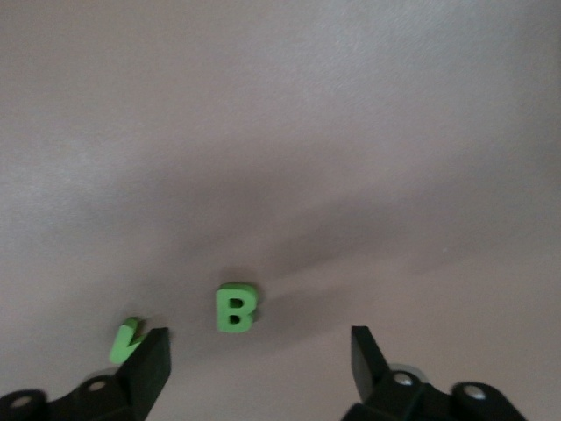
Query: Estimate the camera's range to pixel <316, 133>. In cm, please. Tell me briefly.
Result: Pixel <316, 133> lies at roughly 19.2 cm from the camera.
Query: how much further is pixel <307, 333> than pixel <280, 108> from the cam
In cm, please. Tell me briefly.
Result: The depth gap between pixel <280, 108> and the farther pixel <307, 333> is 3.8 cm.
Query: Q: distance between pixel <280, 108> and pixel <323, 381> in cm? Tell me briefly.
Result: The vector from pixel <280, 108> to pixel <323, 381> has a length of 18.5 cm.
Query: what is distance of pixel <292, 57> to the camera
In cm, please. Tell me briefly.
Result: The camera sees pixel <292, 57> at a depth of 18.1 cm.
